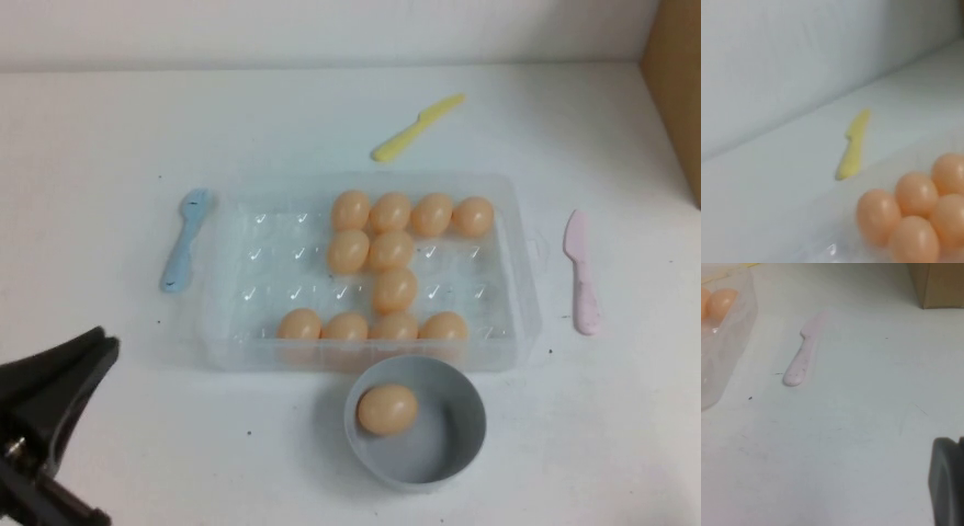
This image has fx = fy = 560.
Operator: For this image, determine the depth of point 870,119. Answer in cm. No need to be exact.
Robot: 81 centimetres
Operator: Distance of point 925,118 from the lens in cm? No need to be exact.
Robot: 76 centimetres
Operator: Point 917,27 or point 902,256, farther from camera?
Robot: Point 917,27
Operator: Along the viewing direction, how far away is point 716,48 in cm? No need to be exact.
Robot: 77 centimetres
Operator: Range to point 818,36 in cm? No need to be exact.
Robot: 85 centimetres
